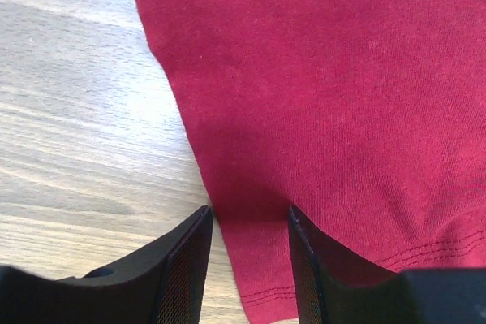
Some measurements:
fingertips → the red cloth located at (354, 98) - 69mm
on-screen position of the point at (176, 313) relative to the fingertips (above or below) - below
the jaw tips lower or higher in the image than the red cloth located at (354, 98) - lower
